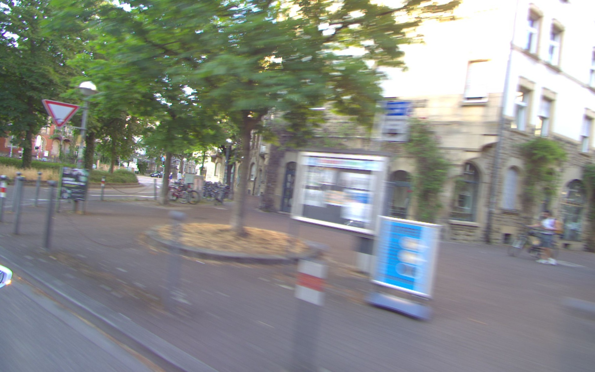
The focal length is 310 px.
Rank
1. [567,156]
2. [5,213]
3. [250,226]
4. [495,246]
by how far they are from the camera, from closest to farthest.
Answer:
1. [5,213]
2. [250,226]
3. [495,246]
4. [567,156]

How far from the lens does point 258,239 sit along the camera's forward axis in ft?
23.3

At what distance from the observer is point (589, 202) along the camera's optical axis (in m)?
18.0

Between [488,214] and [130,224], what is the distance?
46.9 ft

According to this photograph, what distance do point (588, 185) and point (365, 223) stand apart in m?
20.8

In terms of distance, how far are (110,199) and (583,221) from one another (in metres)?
25.7

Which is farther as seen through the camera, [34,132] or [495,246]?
[34,132]

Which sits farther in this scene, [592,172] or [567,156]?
[592,172]

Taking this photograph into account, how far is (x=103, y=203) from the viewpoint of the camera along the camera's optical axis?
38.6 ft

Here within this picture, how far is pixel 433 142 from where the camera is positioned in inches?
491

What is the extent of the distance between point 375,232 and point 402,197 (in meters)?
14.5

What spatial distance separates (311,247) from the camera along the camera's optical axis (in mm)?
7208

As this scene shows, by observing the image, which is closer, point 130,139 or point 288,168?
point 288,168

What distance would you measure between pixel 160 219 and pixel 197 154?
33964 millimetres

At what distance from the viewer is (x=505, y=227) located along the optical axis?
47.8 ft

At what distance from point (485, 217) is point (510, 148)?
3452 millimetres

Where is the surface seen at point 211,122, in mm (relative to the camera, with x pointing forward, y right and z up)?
(12049, -3429, 2704)

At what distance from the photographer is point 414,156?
513 inches

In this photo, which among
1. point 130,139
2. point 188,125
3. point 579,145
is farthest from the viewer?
point 130,139

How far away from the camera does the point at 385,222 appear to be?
4.19 m

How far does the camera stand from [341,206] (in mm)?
4586

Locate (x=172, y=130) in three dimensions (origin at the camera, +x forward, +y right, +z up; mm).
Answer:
(11101, -4601, 2214)

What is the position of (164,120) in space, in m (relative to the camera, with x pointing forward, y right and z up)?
(10.23, -4.51, 2.39)
